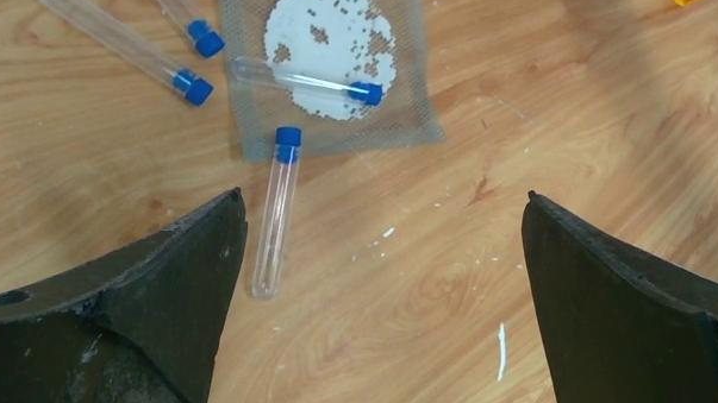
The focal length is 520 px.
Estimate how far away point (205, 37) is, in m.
0.26
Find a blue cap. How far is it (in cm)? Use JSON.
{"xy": [210, 43], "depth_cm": 25.7}
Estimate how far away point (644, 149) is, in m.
0.43
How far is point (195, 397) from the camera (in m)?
0.11
